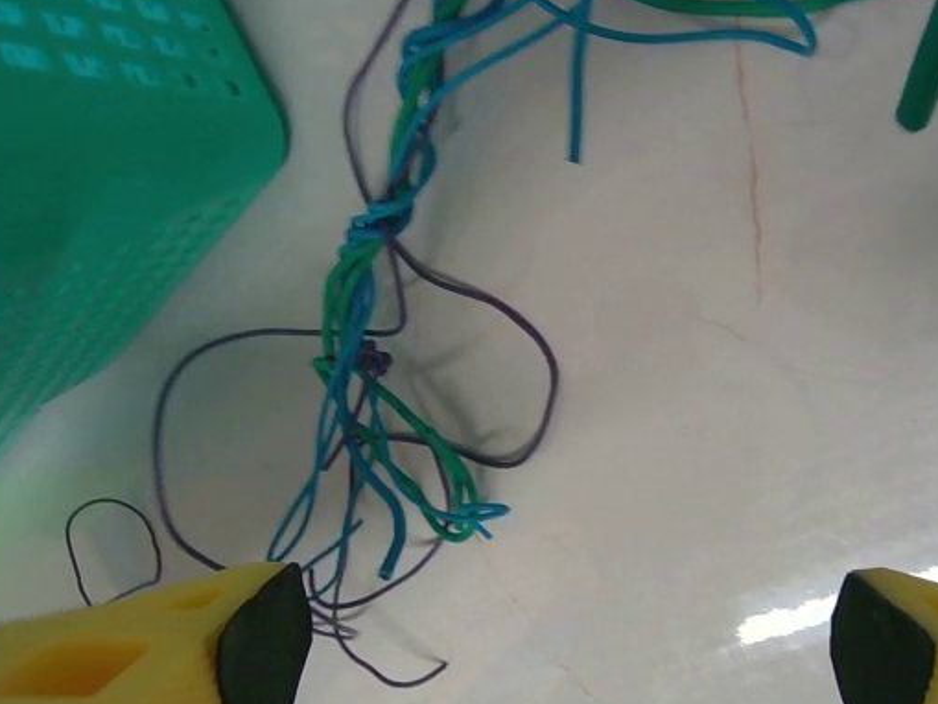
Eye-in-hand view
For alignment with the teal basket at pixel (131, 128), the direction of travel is left.
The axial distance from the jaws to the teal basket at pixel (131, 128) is 4.0 in.
